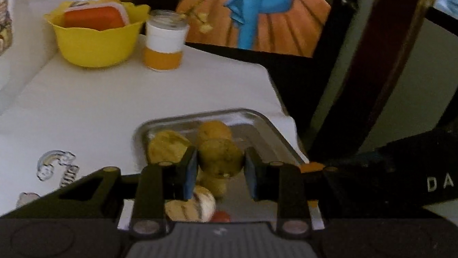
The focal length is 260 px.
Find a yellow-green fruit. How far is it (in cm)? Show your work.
Position in the image: (219, 156)
Edge pixels: (220, 138), (220, 178)
Size in the image = 178 - 138 = 40 px
Actual size ~ 2.4 cm
Distance = focal length * actual size / size in the image = 260 * 2.4 / 40 = 15.6 cm
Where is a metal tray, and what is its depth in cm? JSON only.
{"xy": [251, 128], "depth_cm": 39.1}
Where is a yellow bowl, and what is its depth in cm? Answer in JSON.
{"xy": [86, 47], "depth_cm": 39.2}
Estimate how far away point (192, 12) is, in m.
0.825
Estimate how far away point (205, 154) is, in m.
0.148
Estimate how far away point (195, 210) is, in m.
0.216
